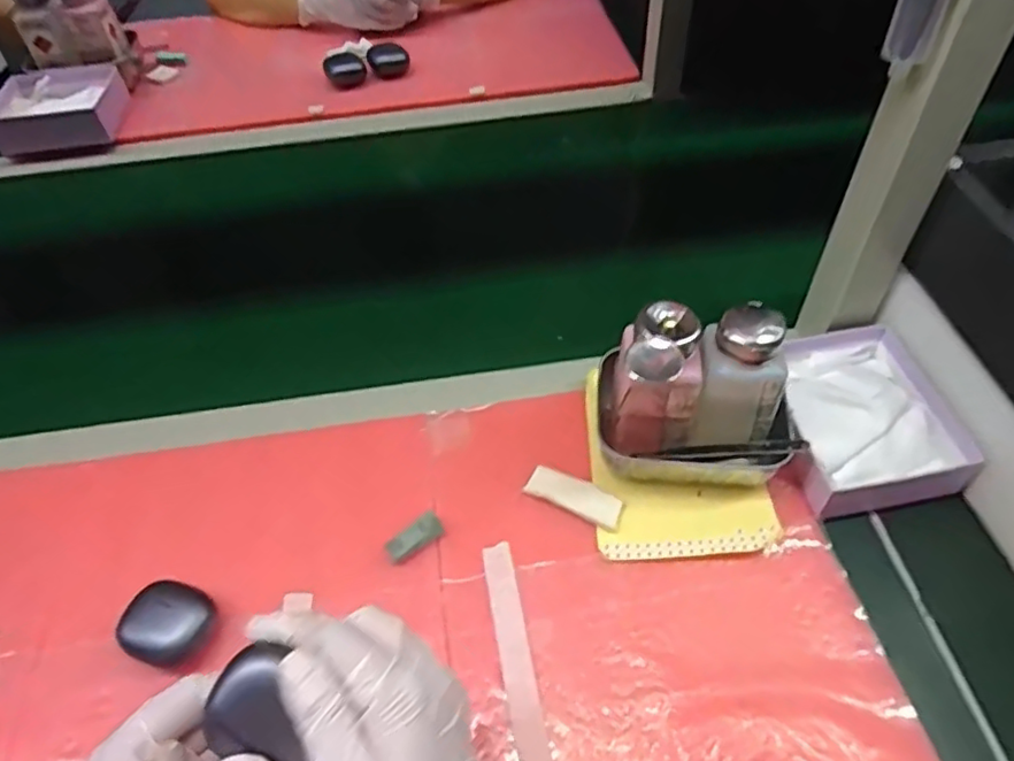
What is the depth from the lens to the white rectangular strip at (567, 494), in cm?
50.3
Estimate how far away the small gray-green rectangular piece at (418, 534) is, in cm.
48.3
